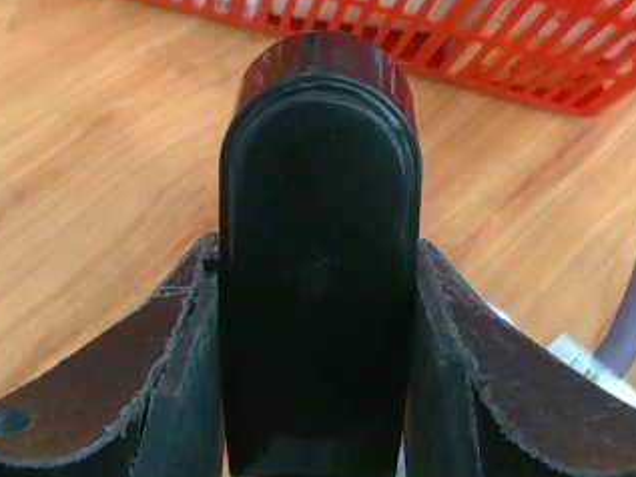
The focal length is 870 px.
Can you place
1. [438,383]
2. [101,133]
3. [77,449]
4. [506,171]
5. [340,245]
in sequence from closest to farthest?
[77,449] → [438,383] → [340,245] → [101,133] → [506,171]

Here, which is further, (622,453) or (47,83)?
(47,83)

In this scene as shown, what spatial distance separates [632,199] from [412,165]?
1.612ft

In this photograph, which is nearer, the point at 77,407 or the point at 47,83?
the point at 77,407

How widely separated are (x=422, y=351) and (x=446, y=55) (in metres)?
0.440

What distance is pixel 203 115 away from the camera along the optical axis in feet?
1.673

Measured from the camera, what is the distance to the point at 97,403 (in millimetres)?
80

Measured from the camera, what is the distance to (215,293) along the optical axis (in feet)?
0.384

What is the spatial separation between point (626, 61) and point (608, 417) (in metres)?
0.470

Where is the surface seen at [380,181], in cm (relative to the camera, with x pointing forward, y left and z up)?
(11.2, -0.8, 0.8)

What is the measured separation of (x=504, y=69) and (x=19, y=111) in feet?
0.951

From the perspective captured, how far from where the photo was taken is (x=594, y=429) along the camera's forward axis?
0.075 meters

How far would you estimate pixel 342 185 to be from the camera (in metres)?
0.113

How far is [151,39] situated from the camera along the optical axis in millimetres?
522

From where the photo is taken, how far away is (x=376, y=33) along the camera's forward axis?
51.7cm

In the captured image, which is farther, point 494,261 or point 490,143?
point 490,143

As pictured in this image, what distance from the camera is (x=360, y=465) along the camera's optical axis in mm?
134

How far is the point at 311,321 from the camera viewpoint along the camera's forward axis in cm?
12.2

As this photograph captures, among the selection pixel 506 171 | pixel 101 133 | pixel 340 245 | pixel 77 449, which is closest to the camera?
pixel 77 449

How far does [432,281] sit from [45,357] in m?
0.350

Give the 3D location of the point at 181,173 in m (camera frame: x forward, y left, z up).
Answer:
(0.491, 0.077, 0.038)

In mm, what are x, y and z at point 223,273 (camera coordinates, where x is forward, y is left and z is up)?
(121, 13, -5)

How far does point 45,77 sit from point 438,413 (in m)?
0.447
